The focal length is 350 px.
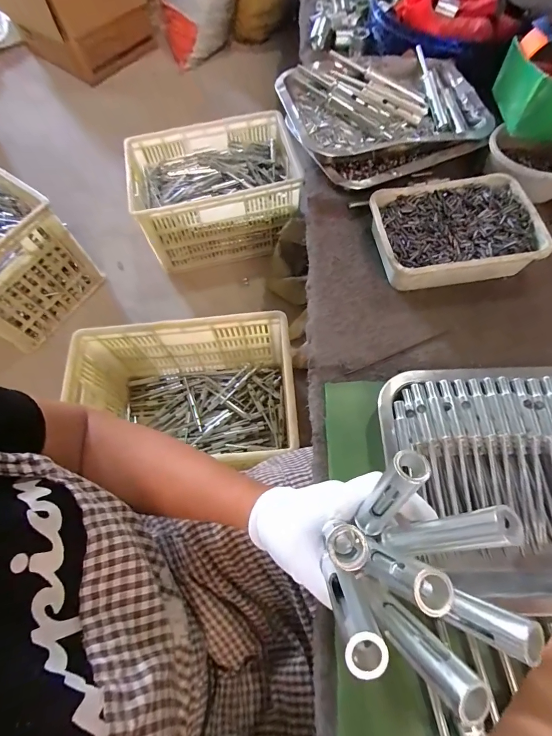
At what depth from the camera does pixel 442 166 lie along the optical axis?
1.542ft

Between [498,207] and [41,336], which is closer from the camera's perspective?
[498,207]

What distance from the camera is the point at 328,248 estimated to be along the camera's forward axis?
0.441 m

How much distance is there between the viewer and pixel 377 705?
259 millimetres

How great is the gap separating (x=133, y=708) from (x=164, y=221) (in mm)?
952

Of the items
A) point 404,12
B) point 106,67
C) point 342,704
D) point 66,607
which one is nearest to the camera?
point 66,607

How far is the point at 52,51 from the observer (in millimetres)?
1330

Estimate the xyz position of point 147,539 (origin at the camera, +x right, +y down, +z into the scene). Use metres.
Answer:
(-0.103, 0.138, 0.279)

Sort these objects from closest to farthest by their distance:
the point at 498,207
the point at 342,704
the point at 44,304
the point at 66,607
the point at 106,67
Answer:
the point at 66,607 → the point at 342,704 → the point at 498,207 → the point at 44,304 → the point at 106,67

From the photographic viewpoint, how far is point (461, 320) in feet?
1.295

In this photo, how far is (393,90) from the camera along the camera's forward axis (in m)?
0.479

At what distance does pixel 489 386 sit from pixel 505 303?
0.149 metres

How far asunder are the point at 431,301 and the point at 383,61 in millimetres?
374

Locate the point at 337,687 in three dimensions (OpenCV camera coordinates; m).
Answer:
(0.047, 0.243, 0.266)

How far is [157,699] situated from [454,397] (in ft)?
0.971

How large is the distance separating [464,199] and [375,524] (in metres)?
0.387

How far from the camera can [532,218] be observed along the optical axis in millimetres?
392

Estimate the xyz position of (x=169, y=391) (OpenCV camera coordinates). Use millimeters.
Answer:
(-288, 64, 942)

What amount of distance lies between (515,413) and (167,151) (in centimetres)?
111.9

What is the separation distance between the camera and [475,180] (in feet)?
1.373

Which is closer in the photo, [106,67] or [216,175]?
[216,175]

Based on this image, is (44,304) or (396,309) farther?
(44,304)

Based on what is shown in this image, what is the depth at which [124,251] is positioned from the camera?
1204 mm
